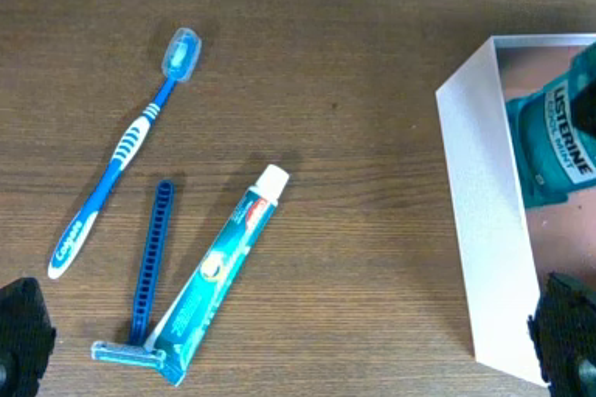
Would the toothpaste tube sit on the right once the photo is rotated through 180 degrees?
[1] yes
[2] no
1
To shove the toothpaste tube toward the middle of the image, which side of it do you press on, right or left?
[1] right
[2] left
2
